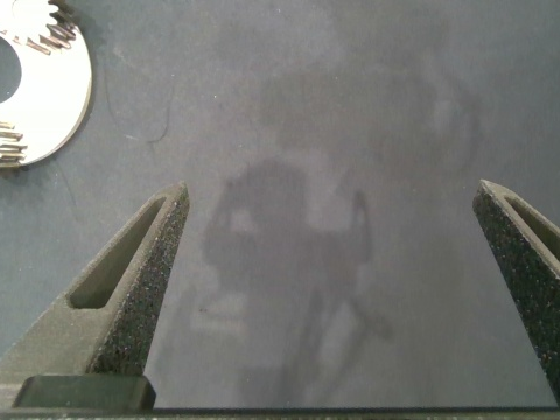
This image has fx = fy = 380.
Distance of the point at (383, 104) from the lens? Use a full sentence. The scene depth at the point at (383, 104) is 29 cm.
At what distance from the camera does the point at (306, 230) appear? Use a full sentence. The range from the camera to the point at (306, 230) is 30 cm.
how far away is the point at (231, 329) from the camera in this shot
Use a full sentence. The image puts the point at (231, 329) at a depth of 30 cm.
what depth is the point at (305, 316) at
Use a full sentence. The depth of the point at (305, 316) is 31 cm.
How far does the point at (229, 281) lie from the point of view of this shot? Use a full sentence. The point at (229, 281) is at a depth of 30 cm.
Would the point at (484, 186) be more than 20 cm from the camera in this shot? No.
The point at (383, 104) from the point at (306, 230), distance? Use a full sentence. distance from the point at (383, 104) to the point at (306, 230) is roughly 11 cm
